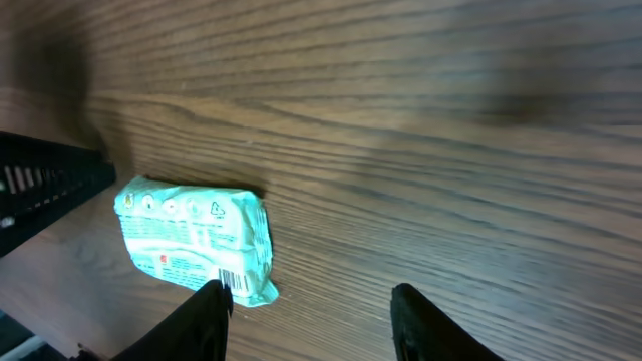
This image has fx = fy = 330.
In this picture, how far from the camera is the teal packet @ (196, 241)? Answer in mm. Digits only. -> 212
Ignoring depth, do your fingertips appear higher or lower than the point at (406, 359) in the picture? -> higher
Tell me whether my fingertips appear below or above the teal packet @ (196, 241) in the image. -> below
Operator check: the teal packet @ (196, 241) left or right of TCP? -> left
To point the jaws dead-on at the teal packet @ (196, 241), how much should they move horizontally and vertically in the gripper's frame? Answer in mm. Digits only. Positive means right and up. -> (-80, -54)
